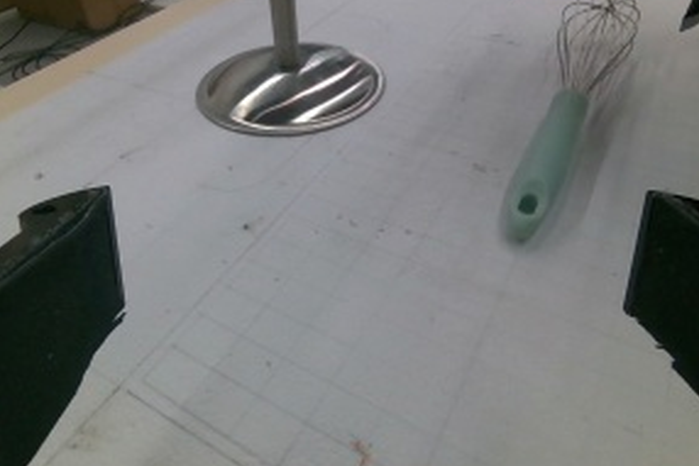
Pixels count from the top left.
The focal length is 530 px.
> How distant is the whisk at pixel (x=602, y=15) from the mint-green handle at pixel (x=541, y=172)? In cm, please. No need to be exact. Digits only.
30
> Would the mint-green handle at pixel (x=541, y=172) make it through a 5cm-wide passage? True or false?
true
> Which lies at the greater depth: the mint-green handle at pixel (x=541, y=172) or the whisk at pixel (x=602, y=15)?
whisk
